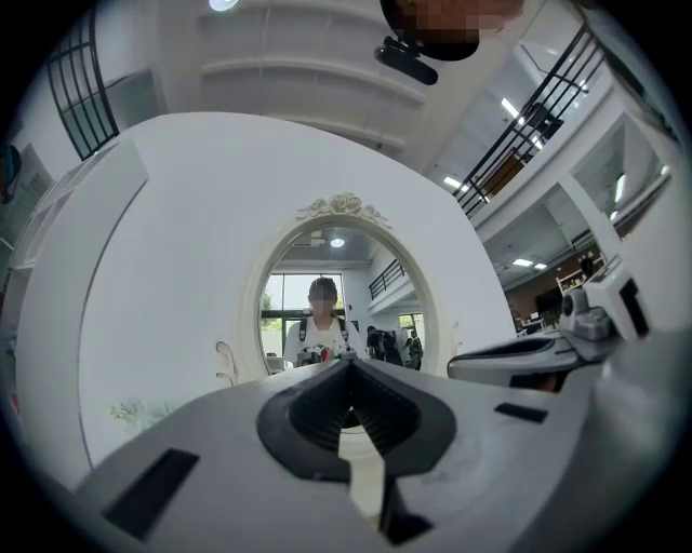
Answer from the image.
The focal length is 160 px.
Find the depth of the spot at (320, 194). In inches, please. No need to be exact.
The spot at (320, 194) appears at a camera distance of 21 inches.
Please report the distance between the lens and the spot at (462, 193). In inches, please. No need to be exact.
The spot at (462, 193) is at a depth of 111 inches.
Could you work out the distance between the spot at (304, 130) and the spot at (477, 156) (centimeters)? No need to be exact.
The vector from the spot at (304, 130) to the spot at (477, 156) has a length of 564 centimeters.
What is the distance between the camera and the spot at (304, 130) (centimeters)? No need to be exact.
The range from the camera to the spot at (304, 130) is 84 centimeters.
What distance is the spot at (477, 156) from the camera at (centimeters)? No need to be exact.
The distance from the camera to the spot at (477, 156) is 346 centimeters.
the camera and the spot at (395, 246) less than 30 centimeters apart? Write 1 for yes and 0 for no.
0
